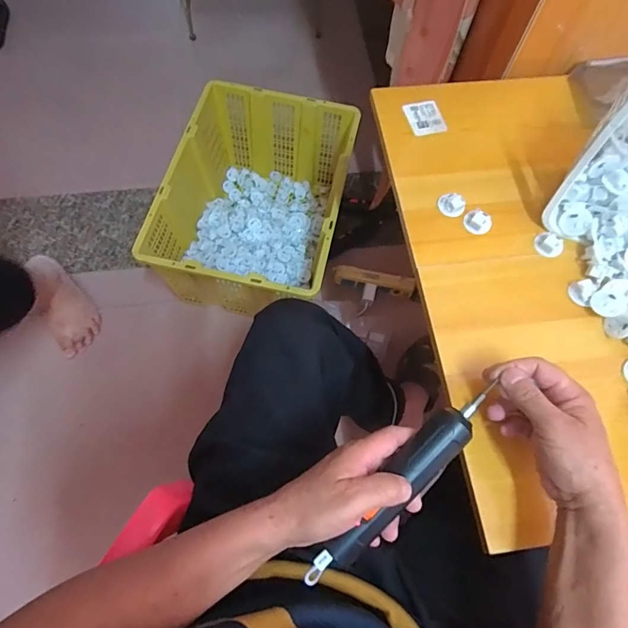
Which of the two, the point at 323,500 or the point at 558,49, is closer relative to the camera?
the point at 323,500

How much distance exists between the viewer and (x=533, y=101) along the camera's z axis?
58.9cm

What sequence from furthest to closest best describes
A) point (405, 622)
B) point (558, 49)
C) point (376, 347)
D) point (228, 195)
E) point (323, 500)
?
point (228, 195) → point (376, 347) → point (558, 49) → point (405, 622) → point (323, 500)

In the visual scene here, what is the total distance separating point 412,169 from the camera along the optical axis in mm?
554

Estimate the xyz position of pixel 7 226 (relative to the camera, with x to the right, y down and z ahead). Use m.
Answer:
(-0.768, -0.219, 1.053)

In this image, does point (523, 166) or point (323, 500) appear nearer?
point (323, 500)

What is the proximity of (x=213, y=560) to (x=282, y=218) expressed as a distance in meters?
0.817

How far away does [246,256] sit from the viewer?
94.0 cm

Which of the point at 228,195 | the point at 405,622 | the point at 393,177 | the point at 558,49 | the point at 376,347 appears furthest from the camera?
the point at 228,195

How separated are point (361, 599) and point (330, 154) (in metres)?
0.929

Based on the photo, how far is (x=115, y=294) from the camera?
0.989m

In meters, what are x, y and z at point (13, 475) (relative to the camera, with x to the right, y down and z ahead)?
(-0.602, 0.324, 0.844)

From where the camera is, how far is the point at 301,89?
1626 mm

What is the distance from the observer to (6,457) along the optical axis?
847mm

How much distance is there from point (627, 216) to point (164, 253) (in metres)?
0.774

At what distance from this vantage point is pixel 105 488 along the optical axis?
34.88 inches

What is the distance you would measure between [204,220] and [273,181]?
0.249 meters

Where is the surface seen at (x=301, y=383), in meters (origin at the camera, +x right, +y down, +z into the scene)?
(-0.015, 0.084, 0.510)

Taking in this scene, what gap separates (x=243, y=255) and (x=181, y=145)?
0.850 ft

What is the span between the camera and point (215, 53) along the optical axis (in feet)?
4.651

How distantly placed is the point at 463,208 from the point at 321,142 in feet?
1.993

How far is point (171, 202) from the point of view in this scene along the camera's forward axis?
86.0 cm

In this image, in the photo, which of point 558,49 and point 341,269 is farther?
point 341,269
